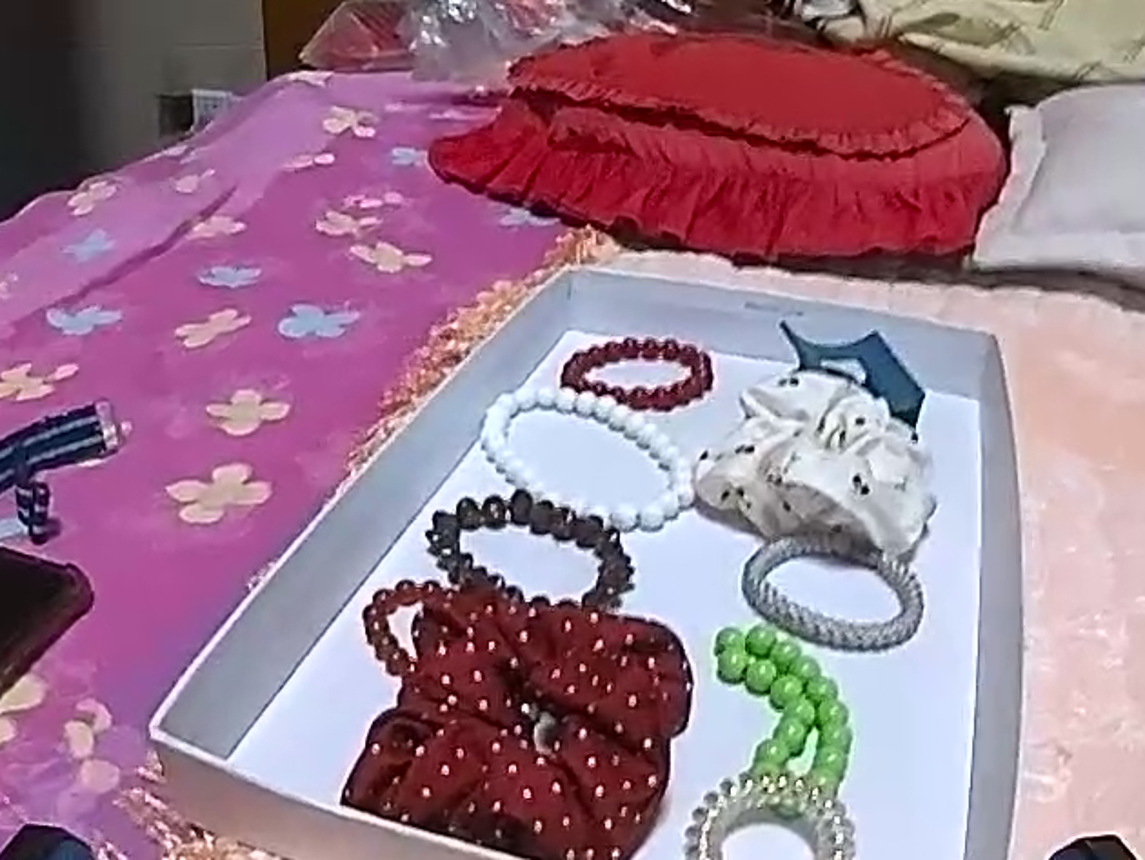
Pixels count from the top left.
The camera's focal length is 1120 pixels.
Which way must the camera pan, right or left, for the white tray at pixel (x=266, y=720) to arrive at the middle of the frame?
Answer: left
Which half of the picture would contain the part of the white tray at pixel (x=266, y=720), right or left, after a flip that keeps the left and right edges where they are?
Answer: left
